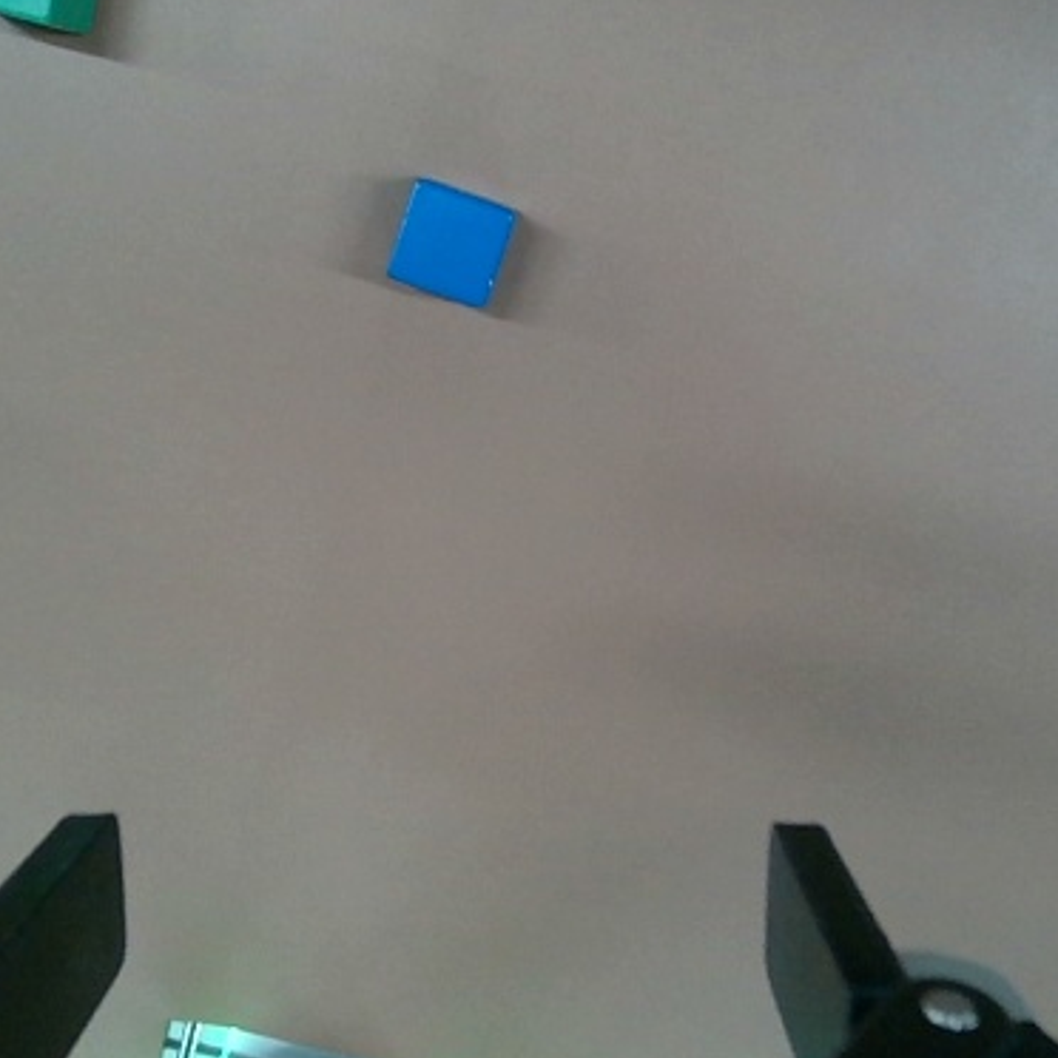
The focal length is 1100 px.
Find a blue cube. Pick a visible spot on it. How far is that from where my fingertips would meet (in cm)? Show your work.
Where the fingertips would meet: pixel (458, 848), depth ≈ 16.4 cm
Blue cube: pixel (453, 240), depth ≈ 52.4 cm
Ahead = object depth − fingertip depth = 52.4 − 16.4 = 36.0 cm
Right of the fingertips ≈ -2.6 cm
Down from the fingertips ≈ -15.9 cm
Total distance = √(ahead² + right² + down²) = √(36.0² + (-2.6)² + (-15.9)²) = 39.4 cm
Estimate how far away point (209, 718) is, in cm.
64.3
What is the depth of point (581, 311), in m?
0.582
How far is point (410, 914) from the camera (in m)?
0.680
